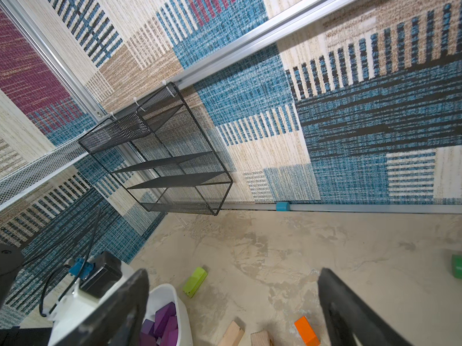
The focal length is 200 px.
(1) Distance the end effector must still advance to come level with the purple brick at pixel (167, 311), in centimeters? Spell it out.
Solution: Nineteen centimetres
(2) I'm trying to aim at the purple brick at pixel (167, 311) — tell me the sideways and up/down shift. Give it in centimeters. Spell it out.
Solution: Left by fifteen centimetres and down by thirty-five centimetres
